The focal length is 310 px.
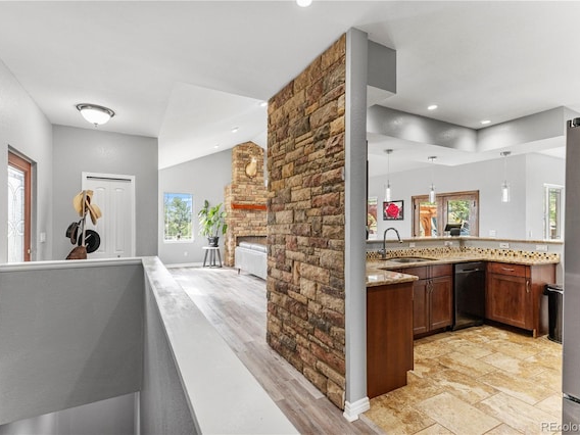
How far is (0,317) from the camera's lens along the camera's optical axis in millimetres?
2626

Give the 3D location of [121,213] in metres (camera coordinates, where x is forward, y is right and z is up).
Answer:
(4.75, -2.60, 0.06)

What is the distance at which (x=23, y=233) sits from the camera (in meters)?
3.39

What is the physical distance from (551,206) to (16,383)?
8622mm

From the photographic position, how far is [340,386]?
2291 millimetres

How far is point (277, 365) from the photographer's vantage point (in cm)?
299

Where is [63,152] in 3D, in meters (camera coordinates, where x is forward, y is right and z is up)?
(4.32, -3.19, 0.91)

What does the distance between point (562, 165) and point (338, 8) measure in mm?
6880

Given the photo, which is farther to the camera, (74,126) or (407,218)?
(407,218)

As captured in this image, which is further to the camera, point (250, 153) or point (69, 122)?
point (250, 153)

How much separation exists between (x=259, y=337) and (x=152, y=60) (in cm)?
303

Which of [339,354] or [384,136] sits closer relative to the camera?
[339,354]

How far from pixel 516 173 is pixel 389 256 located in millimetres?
3801

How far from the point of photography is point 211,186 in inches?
372

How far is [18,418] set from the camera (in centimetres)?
275

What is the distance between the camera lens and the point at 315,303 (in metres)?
2.60

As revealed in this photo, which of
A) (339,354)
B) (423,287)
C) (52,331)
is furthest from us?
(423,287)

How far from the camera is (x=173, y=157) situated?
738cm

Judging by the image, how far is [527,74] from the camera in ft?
9.82

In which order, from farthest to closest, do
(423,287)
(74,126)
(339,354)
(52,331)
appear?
(74,126), (423,287), (52,331), (339,354)

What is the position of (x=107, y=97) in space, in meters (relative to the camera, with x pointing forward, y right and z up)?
(3.35, -1.98, 1.30)

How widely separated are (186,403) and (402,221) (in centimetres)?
817

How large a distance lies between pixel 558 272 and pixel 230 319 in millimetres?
4231
